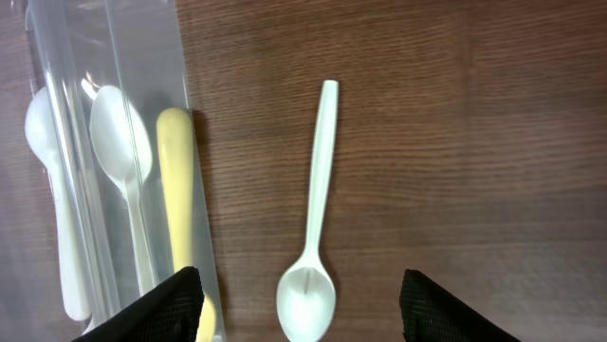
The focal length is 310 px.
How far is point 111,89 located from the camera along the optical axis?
0.196 m

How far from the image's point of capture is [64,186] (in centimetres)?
20.5

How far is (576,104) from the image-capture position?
0.159 meters

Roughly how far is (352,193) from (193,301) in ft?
0.378

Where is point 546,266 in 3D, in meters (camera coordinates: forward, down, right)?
(0.171, 0.054, 0.138)

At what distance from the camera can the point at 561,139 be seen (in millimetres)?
163

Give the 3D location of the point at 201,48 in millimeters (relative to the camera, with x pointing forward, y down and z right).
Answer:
(186, -74, -60)

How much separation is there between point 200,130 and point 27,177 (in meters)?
0.135

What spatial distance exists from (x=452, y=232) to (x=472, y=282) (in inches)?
1.28

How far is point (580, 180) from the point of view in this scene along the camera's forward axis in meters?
0.163

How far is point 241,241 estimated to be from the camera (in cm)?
19.7

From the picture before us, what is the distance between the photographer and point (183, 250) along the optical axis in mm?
186

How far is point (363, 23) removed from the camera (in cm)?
17.1

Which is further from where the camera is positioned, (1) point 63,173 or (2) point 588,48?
(1) point 63,173

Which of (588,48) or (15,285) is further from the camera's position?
(15,285)

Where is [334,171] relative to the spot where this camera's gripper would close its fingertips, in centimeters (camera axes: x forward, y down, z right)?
(8.8, -3.4, 2.0)

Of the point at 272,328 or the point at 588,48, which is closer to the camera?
the point at 588,48

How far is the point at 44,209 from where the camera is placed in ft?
0.706

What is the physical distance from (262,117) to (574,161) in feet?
0.567

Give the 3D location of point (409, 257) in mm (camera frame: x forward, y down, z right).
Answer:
(182, 52, 64)

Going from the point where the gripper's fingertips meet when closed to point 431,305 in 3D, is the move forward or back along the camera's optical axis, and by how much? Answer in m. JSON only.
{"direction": "back", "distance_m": 0.022}

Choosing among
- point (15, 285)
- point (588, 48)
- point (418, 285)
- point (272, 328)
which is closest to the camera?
point (418, 285)

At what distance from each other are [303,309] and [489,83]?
0.552 ft

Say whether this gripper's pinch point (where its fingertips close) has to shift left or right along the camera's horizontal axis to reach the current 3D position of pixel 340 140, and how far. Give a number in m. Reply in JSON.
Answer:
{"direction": "right", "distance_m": 0.023}

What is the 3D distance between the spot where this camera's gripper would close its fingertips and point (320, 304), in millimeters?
106

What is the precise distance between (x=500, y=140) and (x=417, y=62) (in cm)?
6.2

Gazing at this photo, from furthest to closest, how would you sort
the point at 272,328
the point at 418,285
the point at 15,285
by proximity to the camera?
the point at 15,285
the point at 272,328
the point at 418,285
